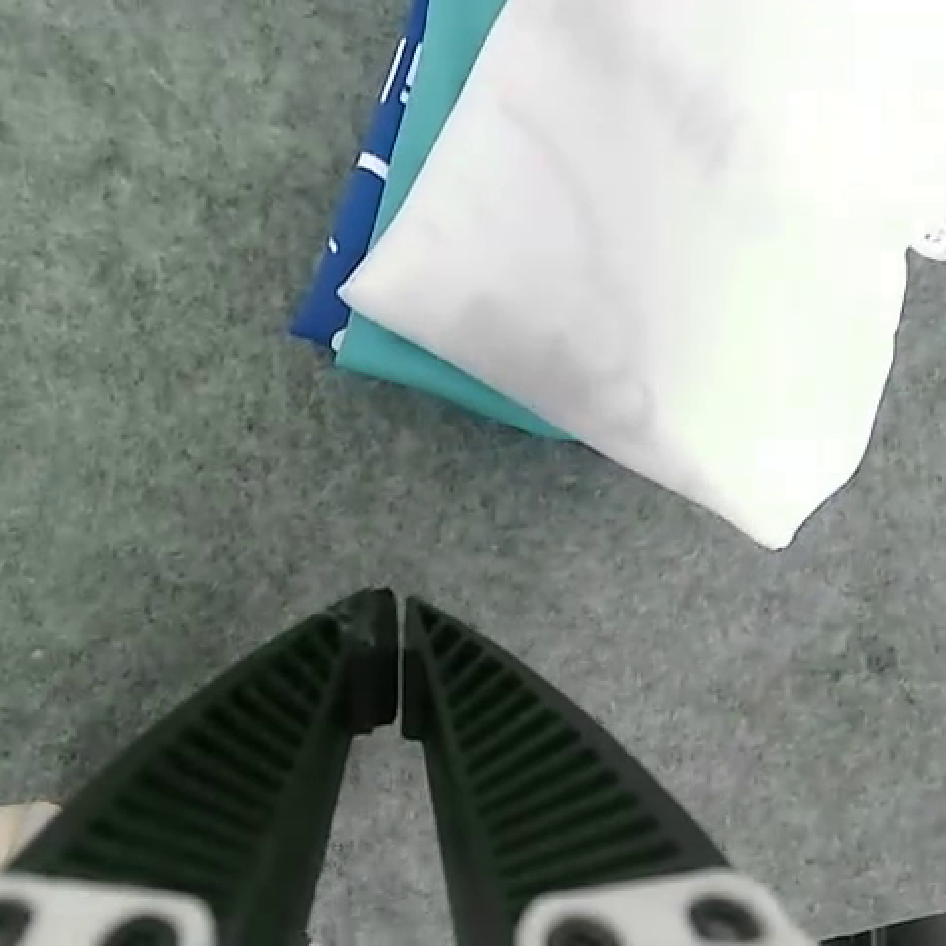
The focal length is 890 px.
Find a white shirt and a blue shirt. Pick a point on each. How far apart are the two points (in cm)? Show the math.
White shirt: at (697, 234), depth ≈ 23.4 cm
Blue shirt: at (369, 214), depth ≈ 24.8 cm
Difference across the image ≈ 8.8 cm
Depth difference = 24.8 - 23.4 = 1.4 cm
Distance = √(difference across the image² + depth difference²) = √(8.8² + 1.4²) = 8.9 cm
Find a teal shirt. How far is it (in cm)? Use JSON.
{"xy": [438, 369], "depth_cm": 24.3}
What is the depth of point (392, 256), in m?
0.230
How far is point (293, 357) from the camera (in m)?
0.265
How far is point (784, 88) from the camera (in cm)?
23.5
